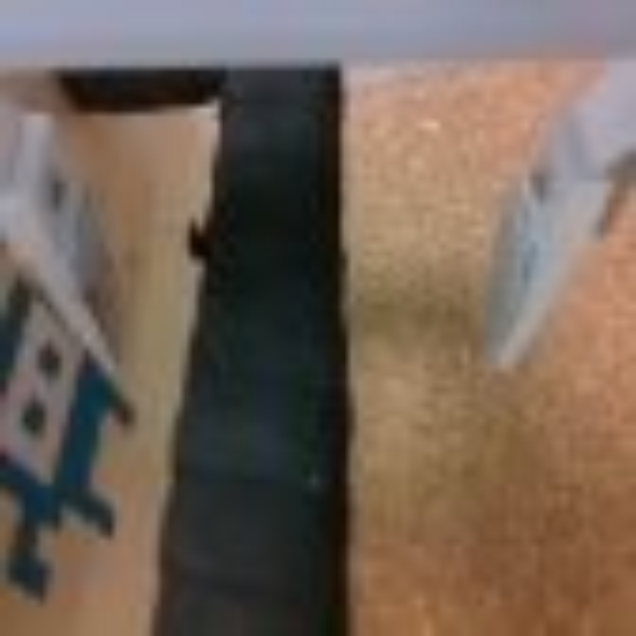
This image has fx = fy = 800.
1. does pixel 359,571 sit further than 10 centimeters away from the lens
Yes
